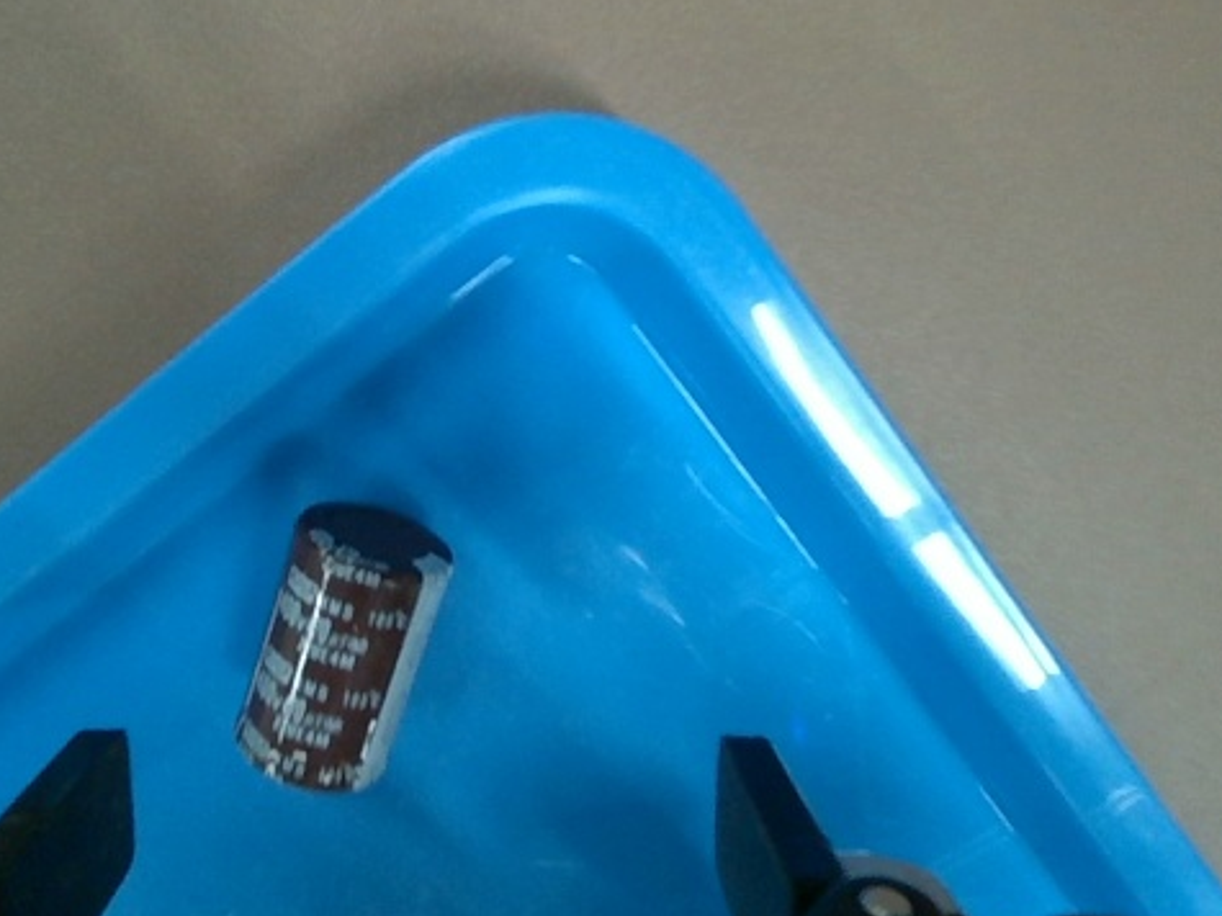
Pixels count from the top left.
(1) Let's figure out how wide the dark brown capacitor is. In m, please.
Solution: 0.026m
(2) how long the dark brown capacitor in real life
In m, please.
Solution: 0.051m
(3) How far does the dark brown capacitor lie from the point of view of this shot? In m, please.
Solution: 0.168m
